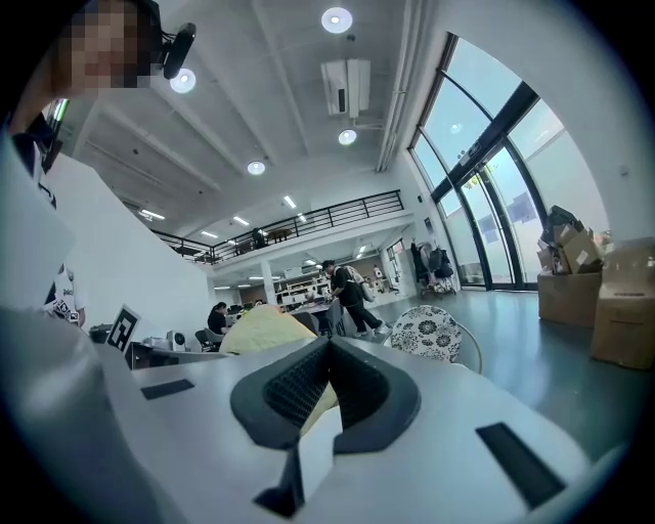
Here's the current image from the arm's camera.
Query: Tell me the distance from the camera to point column 287, row 123. In meters, please. Digits only.
Result: 3.73
Query: What's the camera depth reading for point column 465, row 262? In meters, please. Digits only.
Result: 3.19
Query: How much distance separates the camera from point column 356, row 126? In meters, please. Digits only.
Result: 3.74
